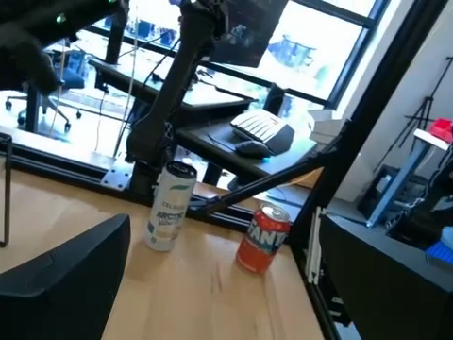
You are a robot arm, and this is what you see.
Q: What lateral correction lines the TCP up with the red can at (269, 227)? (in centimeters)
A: 11 centimeters to the right
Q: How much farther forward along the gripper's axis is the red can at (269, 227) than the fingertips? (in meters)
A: 0.36 meters
